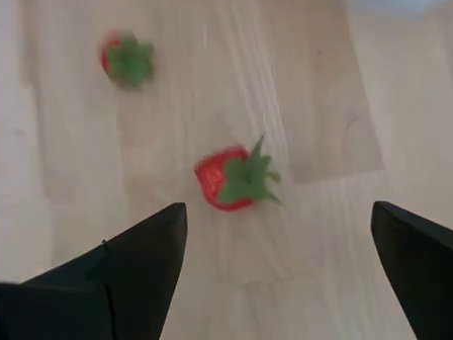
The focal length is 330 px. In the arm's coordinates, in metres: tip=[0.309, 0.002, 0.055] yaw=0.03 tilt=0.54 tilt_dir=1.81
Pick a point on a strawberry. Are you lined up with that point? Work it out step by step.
Strawberry: at (234, 179)
Where the gripper would land: (282, 214)
Gap right in the picture ≈ -0.023 m
Gap up in the picture ≈ 0.017 m
Picture right, in the arm's axes = (cos(yaw), sin(yaw)) = (cos(0.03), sin(0.03)) = (1.000, 0.030)
Picture up, in the arm's axes = (-sin(yaw), cos(yaw)) = (-0.030, 1.000)
Move = gap right * picture right + gap up * picture up = -0.023 * (1.000, 0.030) + 0.017 * (-0.030, 1.000) = (-0.024, 0.016) m
Goal = tip + move = (0.309, 0.002) + (-0.024, 0.016) = (0.285, 0.018) m
Length of the move = sqrt((-0.024)^2 + 0.016^2) = 0.029 m
Lined up (within 0.02 m)? 0.029 >= 0.02, so no
